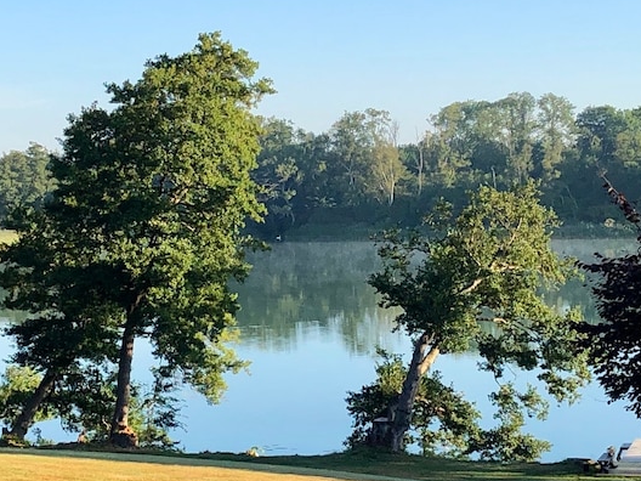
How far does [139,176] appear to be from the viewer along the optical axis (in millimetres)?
36895

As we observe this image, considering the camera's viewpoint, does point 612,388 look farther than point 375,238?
No

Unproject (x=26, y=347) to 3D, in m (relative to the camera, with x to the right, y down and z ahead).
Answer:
(-9.41, 3.45, 38.35)

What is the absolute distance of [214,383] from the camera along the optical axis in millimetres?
39521

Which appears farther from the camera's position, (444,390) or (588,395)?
(588,395)

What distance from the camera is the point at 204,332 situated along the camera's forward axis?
37.3 m

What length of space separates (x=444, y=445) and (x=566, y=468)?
383 inches

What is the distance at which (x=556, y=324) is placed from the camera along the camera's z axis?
39353 mm

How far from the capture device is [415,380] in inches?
1530

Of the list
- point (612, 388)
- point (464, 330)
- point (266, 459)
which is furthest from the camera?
point (464, 330)

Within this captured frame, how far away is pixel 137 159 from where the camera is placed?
3681 centimetres

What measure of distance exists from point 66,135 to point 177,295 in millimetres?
6557

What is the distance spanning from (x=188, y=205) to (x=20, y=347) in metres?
7.37

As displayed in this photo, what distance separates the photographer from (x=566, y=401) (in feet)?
151

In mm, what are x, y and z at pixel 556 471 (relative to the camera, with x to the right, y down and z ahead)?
(6201, 6075, 30975)

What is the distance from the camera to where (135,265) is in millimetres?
35389

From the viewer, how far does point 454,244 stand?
3933 centimetres

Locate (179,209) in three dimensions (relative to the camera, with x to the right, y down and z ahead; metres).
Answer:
(-4.44, -0.96, 37.65)

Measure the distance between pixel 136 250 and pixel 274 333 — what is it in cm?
3367

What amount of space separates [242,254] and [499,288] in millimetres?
8561

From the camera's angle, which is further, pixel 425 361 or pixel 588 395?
pixel 588 395

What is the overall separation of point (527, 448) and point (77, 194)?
55.6 feet

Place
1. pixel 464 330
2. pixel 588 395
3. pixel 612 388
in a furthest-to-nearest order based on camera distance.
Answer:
1. pixel 588 395
2. pixel 464 330
3. pixel 612 388
